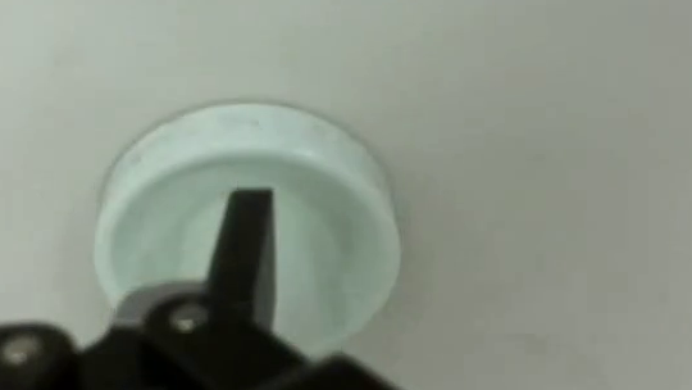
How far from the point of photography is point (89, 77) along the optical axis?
0.943 ft

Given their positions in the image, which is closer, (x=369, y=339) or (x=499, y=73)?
(x=499, y=73)

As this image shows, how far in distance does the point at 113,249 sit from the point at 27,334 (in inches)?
8.05

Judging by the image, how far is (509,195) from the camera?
1.075 ft

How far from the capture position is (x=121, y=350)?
0.386ft

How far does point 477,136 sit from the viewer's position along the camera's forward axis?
31.1cm

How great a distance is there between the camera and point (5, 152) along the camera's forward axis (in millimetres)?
302

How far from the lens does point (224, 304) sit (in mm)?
121

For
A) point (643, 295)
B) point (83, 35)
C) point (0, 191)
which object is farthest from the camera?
point (643, 295)

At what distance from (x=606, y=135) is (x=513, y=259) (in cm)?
6.0

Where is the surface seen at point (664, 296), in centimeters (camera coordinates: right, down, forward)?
(12.2, 3.9, 36.4)

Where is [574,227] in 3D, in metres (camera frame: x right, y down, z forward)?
(0.082, 0.011, 0.340)

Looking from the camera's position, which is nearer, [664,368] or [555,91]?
[555,91]

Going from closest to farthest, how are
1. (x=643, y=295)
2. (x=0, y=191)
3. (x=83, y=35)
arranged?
1. (x=83, y=35)
2. (x=0, y=191)
3. (x=643, y=295)

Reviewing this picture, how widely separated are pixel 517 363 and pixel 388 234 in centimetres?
10.3

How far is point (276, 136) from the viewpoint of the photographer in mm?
296

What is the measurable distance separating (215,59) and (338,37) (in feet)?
0.13

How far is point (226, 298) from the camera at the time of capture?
4.87 inches

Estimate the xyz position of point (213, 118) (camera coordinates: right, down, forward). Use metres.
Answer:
(-0.042, -0.024, 0.297)

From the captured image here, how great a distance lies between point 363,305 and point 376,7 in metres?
0.11

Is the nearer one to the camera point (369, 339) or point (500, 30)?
point (500, 30)

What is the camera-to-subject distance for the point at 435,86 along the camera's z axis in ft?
0.98

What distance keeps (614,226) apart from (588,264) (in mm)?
19
